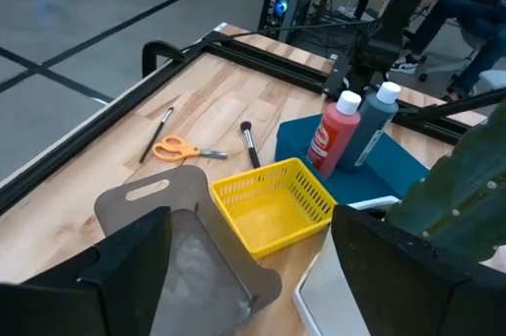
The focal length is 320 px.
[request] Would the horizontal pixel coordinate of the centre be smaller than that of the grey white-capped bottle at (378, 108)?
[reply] yes
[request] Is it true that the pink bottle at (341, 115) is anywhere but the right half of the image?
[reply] no
